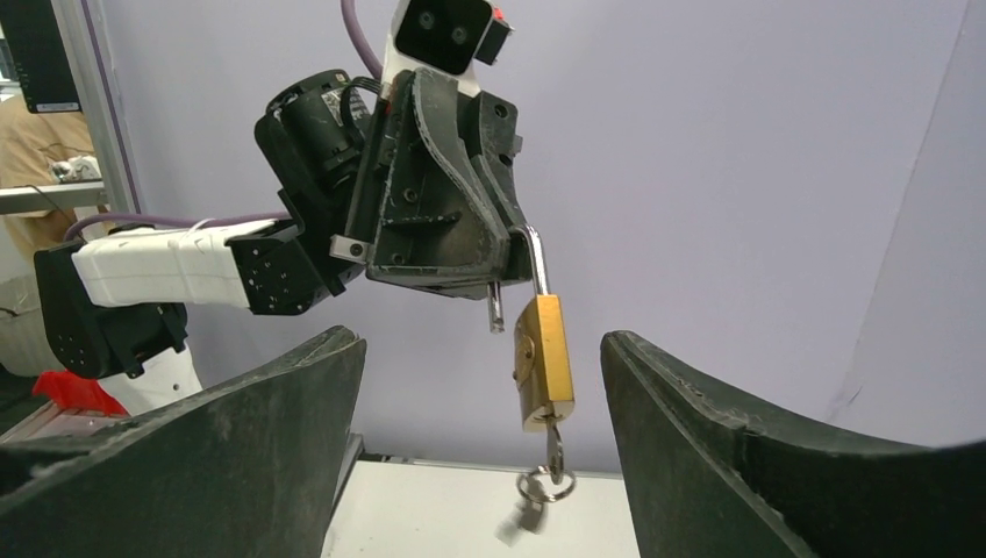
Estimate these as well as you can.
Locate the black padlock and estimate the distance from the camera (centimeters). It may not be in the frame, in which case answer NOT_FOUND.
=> NOT_FOUND
Point to a brass padlock. It may not be in the frame, in which case answer NOT_FOUND.
=> (542, 364)
